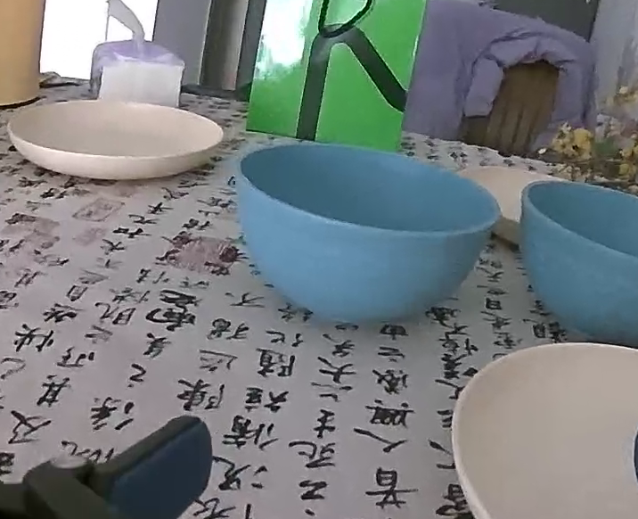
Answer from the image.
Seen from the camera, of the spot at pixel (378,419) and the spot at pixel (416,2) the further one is the spot at pixel (416,2).
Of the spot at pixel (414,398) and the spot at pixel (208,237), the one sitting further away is the spot at pixel (208,237).
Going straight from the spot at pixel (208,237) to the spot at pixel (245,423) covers 8 inches.
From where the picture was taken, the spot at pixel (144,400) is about 11 inches away.
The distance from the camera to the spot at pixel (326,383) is 13 inches.
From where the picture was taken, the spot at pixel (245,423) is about 11 inches away.
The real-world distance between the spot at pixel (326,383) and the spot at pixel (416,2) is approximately 20 inches.
